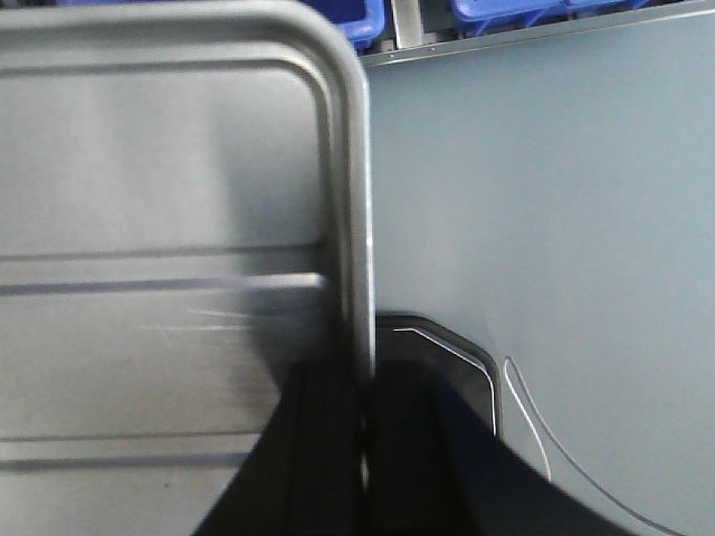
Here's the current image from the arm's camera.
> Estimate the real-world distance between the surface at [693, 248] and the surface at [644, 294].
~126 mm
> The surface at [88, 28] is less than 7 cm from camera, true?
No
